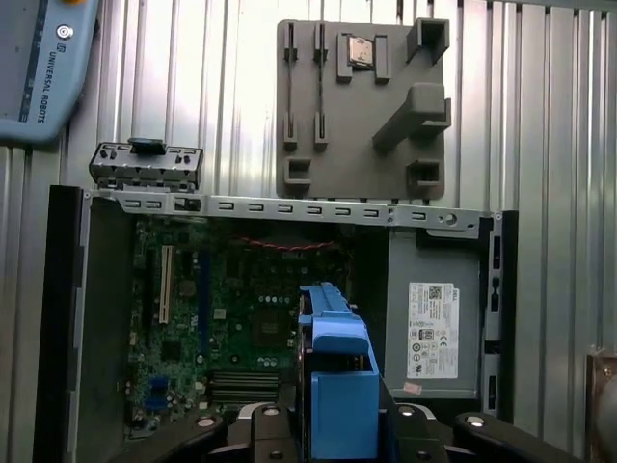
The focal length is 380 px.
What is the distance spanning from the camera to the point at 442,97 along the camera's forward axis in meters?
0.33

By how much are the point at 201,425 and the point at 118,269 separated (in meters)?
0.31

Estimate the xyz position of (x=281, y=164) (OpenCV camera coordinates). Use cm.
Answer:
(-3.2, -8.6, 45.4)

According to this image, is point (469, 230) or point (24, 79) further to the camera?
point (24, 79)

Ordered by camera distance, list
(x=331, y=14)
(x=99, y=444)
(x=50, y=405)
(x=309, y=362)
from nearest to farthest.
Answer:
(x=309, y=362) < (x=50, y=405) < (x=99, y=444) < (x=331, y=14)

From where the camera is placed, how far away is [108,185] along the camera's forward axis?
32.6 cm

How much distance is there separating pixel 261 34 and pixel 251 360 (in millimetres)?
393

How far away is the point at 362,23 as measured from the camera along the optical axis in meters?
0.47

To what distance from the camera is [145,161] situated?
0.32m

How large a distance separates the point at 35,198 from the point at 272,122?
0.957ft

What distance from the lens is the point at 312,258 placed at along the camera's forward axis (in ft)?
1.46

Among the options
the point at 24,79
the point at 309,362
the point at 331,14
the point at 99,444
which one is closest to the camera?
the point at 309,362

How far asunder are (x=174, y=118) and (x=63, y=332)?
11.06 inches

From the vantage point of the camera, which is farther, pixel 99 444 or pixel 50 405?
pixel 99 444

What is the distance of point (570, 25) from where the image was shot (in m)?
0.50

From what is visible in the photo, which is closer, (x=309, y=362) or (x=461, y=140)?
(x=309, y=362)

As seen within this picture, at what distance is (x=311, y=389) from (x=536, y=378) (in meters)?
0.48

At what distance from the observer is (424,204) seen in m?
0.48

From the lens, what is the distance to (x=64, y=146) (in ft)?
1.47

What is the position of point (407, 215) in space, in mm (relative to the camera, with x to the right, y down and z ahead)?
(77, -16, 296)

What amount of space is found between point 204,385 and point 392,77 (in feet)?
1.40

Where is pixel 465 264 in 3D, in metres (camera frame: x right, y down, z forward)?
(0.129, 0.023, 0.313)

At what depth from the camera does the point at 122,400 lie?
0.42 metres
